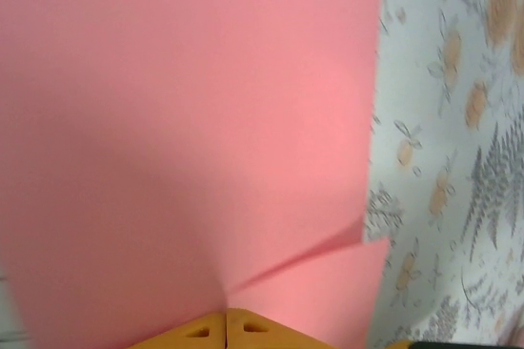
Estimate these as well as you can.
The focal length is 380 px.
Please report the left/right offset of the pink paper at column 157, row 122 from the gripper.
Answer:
Probably 1.3 cm to the left.
